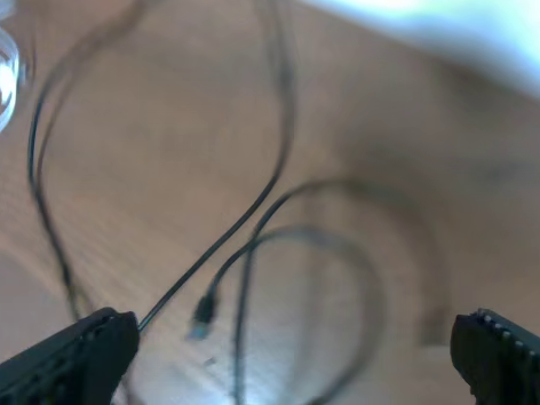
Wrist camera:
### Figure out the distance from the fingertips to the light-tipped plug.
0.219 metres

